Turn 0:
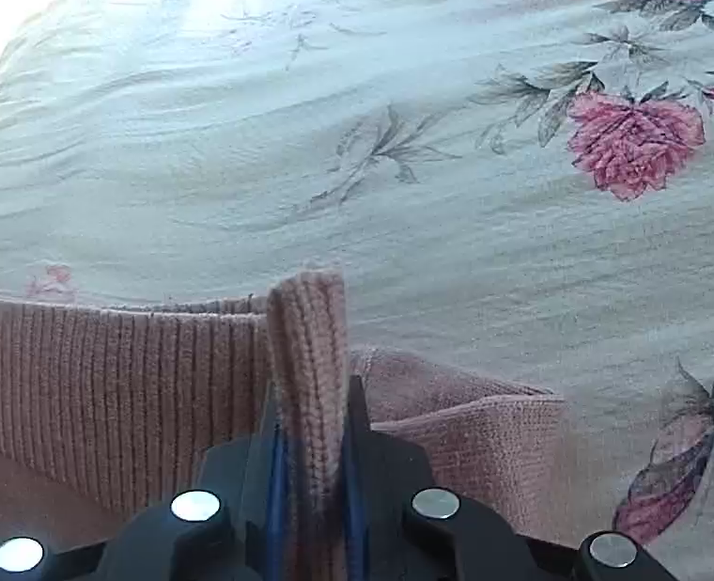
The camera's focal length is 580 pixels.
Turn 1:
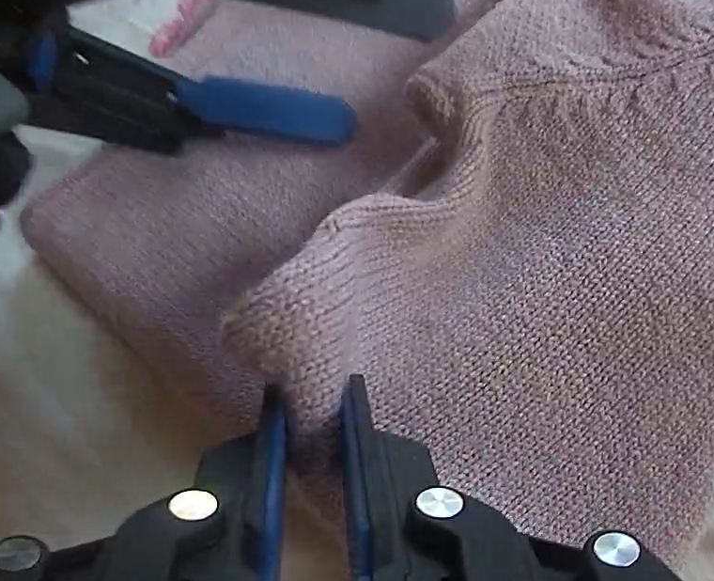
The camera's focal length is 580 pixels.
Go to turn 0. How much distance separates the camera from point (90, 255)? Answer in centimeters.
43.8 cm
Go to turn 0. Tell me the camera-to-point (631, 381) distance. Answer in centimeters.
23.8 cm
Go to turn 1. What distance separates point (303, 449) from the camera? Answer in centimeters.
12.2 cm
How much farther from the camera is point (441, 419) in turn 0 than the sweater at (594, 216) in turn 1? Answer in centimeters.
7.2 cm
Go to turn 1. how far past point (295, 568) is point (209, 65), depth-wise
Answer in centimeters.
6.9 cm
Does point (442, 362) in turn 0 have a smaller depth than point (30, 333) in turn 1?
no
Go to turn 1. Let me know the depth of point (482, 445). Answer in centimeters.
14.6 cm
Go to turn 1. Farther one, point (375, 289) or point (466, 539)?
point (375, 289)
